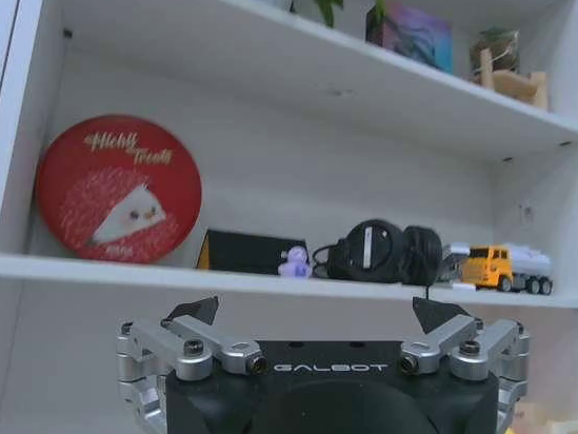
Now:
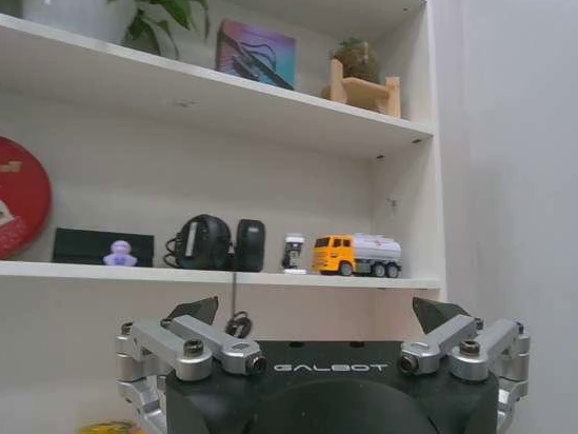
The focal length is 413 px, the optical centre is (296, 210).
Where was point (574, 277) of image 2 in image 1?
out of view
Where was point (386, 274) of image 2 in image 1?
[540, 290]
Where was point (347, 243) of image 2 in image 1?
[505, 255]
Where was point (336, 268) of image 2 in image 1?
[496, 282]
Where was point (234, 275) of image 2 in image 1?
[426, 291]
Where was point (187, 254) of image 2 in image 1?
[365, 264]
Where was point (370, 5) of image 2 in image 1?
out of view
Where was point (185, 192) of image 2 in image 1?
[320, 191]
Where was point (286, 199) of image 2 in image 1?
[415, 202]
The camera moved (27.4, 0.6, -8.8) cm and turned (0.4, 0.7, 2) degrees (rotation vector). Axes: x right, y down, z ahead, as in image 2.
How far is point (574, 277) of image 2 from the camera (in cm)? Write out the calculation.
Match in image 1: out of view, so can't triangulate
Estimated depth: about 102.1 cm
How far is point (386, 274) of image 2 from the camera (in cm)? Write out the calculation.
Match in image 1: (540, 290)
Lens distortion: small
With the camera's turn undone = (540, 290) rotated by (-0.4, -0.7, -2) degrees = (536, 284)
Parallax in x = 536 - 386 = 150 px
Pixels from centre = 536 - 296 = 240 px
Depth = (focal length * move right - pixels from centre * move ahead) / parallax = (413 * 27.4 - 240 * (-8.8)) / 150 = (11316.2 - (-2112)) / 150 = 13428.2 / 150 = 89.5 cm
